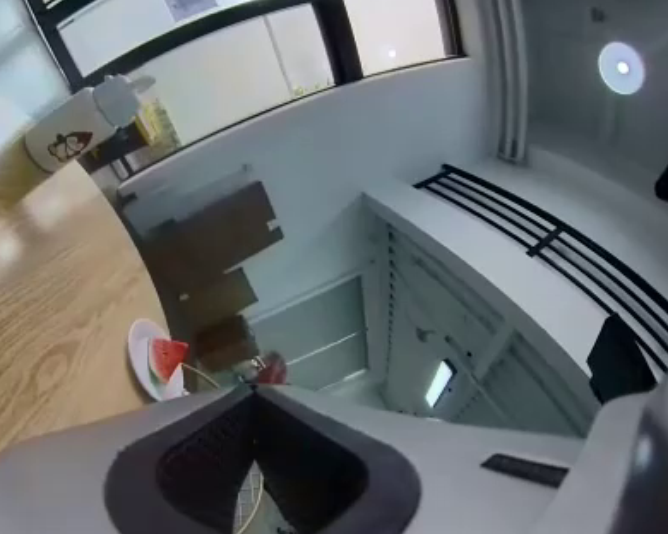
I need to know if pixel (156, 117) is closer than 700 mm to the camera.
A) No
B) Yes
A
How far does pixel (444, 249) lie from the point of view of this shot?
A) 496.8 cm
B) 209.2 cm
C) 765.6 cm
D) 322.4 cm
B
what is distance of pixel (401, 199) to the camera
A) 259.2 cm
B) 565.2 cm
A
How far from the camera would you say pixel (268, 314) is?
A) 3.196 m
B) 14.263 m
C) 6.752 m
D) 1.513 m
A
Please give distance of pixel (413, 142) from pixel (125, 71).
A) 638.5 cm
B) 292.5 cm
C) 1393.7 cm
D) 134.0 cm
B
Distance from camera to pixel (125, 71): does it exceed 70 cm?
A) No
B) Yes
B
